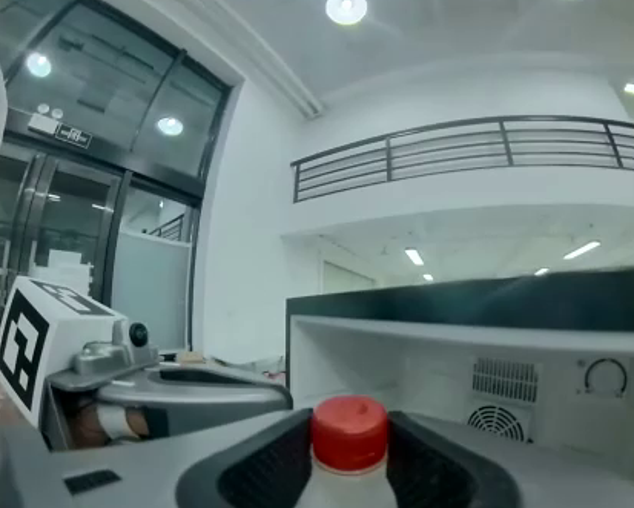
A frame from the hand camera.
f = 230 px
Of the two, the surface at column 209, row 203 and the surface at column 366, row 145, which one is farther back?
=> surface at column 366, row 145
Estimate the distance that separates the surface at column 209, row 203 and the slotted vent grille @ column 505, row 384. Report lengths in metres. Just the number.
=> 3.09
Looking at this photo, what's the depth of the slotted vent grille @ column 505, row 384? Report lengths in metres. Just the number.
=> 0.20
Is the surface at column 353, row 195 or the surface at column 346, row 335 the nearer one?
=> surface at column 346, row 335
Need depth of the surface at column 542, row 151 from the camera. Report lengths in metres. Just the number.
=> 2.02
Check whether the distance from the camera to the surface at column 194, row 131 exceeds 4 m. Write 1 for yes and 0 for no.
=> 0
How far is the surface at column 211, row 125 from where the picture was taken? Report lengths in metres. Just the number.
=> 3.17
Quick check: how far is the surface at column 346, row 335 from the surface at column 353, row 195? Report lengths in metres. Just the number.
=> 2.95
